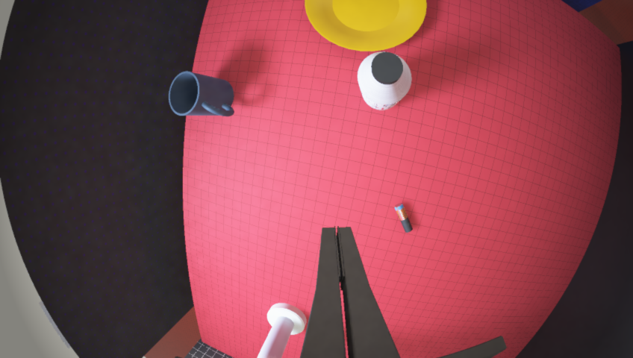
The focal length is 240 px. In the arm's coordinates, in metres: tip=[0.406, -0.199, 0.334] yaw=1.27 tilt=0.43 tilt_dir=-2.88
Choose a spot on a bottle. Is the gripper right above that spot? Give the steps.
Bottle: at (384, 74)
Going straight down, the gripper lands at: (361, 158)
Gap right in the image ~ 0.027 m
Gap up in the image ~ 0.101 m
Image right, in the arm's axes = (cos(yaw), sin(yaw)) = (cos(1.27), sin(1.27)) = (0.296, 0.955)
Image up, in the arm's axes = (-sin(yaw), cos(yaw)) = (-0.955, 0.296)
Move = gap right * image right + gap up * image up = 0.027 * (0.296, 0.955) + 0.101 * (-0.955, 0.296) = (-0.088, 0.056) m
Goal = tip + move = (0.406, -0.199) + (-0.088, 0.056) = (0.318, -0.143) m
Length of the move = sqrt((-0.088)**2 + 0.056**2) = 0.104 m
Lined up (within 0.02 m)? 0.104 >= 0.02, so no
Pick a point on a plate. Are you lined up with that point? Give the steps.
Plate: at (366, 22)
Going straight down, the gripper lands at: (361, 158)
Gap right in the image ~ 0.012 m
Gap up in the image ~ 0.225 m
Image right, in the arm's axes = (cos(yaw), sin(yaw)) = (cos(1.27), sin(1.27)) = (0.296, 0.955)
Image up, in the arm's axes = (-sin(yaw), cos(yaw)) = (-0.955, 0.296)
Move = gap right * image right + gap up * image up = 0.012 * (0.296, 0.955) + 0.225 * (-0.955, 0.296) = (-0.211, 0.078) m
Goal = tip + move = (0.406, -0.199) + (-0.211, 0.078) = (0.195, -0.121) m
Length of the move = sqrt((-0.211)**2 + 0.078**2) = 0.225 m
Lined up (within 0.02 m)? 0.225 >= 0.02, so no
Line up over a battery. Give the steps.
Battery: at (403, 217)
Going straight down, the gripper lands at: (361, 158)
Gap right in the image ~ 0.072 m
Gap up in the image ~ -0.091 m
Image right, in the arm's axes = (cos(yaw), sin(yaw)) = (cos(1.27), sin(1.27)) = (0.296, 0.955)
Image up, in the arm's axes = (-sin(yaw), cos(yaw)) = (-0.955, 0.296)
Move = gap right * image right + gap up * image up = 0.072 * (0.296, 0.955) + (-0.091) * (-0.955, 0.296) = (0.108, 0.042) m
Goal = tip + move = (0.406, -0.199) + (0.108, 0.042) = (0.514, -0.157) m
Length of the move = sqrt(0.108**2 + 0.042**2) = 0.116 m
Lined up before moving (within 0.02 m)? 0.116 >= 0.02, so no
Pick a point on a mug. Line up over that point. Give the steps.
Mug: at (207, 95)
Going straight down, the gripper lands at: (361, 158)
Gap right in the image ~ -0.228 m
Gap up in the image ~ 0.107 m
Image right, in the arm's axes = (cos(yaw), sin(yaw)) = (cos(1.27), sin(1.27)) = (0.296, 0.955)
Image up, in the arm's axes = (-sin(yaw), cos(yaw)) = (-0.955, 0.296)
Move = gap right * image right + gap up * image up = -0.228 * (0.296, 0.955) + 0.107 * (-0.955, 0.296) = (-0.170, -0.186) m
Goal = tip + move = (0.406, -0.199) + (-0.170, -0.186) = (0.236, -0.385) m
Length of the move = sqrt((-0.170)**2 + (-0.186)**2) = 0.252 m
Lined up before moving (within 0.02 m)? 0.252 >= 0.02, so no
